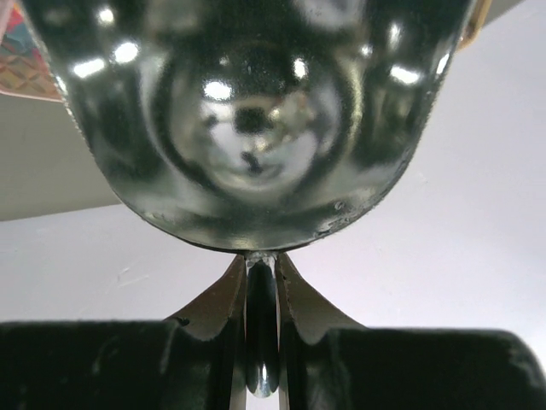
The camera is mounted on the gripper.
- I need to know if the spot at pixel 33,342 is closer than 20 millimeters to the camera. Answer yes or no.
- No
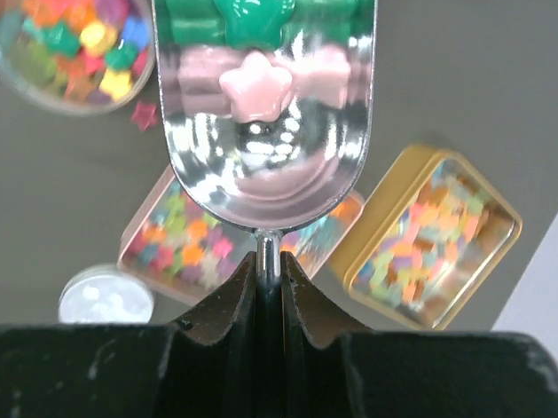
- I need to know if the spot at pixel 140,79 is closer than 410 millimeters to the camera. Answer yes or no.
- Yes
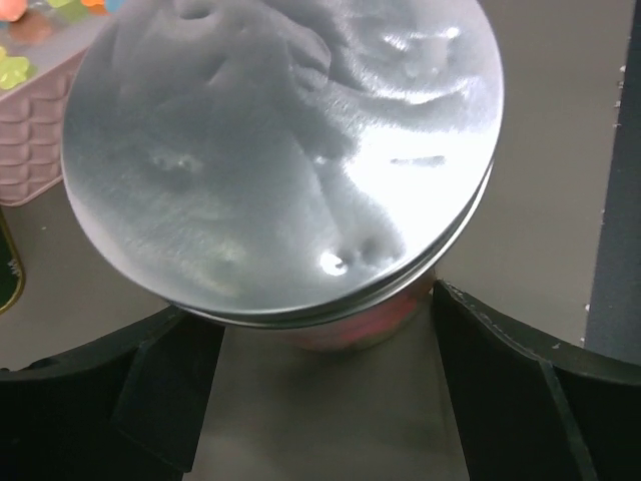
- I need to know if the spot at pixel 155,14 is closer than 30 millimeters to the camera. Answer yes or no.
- No
